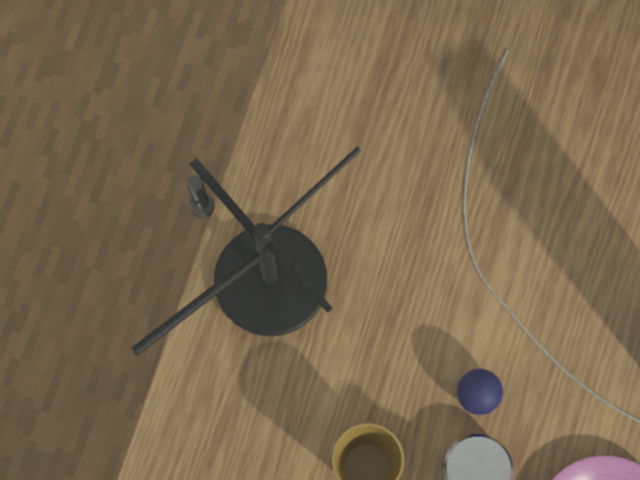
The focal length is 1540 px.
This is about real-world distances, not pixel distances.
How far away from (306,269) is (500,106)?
13.13 inches

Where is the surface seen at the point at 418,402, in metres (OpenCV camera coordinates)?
(0.122, 0.201, 1.903)

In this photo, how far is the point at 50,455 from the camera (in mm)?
2709

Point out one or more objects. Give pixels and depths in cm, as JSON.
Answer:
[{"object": "ball", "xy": [479, 391], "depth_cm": 184.9}]

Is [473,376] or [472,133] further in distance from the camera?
[472,133]

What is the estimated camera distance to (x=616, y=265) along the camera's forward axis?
76.46 inches

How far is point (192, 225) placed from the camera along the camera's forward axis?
280.7 cm

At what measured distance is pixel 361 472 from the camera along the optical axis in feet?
6.164

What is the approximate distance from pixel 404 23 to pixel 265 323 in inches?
17.38

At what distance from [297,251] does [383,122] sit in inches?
8.16

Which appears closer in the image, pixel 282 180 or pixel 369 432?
pixel 369 432

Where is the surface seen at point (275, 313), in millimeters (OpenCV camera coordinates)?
(-55, 92, 1917)

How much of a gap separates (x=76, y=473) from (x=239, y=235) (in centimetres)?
92.5

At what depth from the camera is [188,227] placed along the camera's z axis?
280.6cm

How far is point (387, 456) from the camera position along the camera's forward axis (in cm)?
187.7

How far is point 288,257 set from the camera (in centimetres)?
193.4

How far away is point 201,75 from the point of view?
113.21 inches

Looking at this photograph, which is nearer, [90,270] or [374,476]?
[374,476]
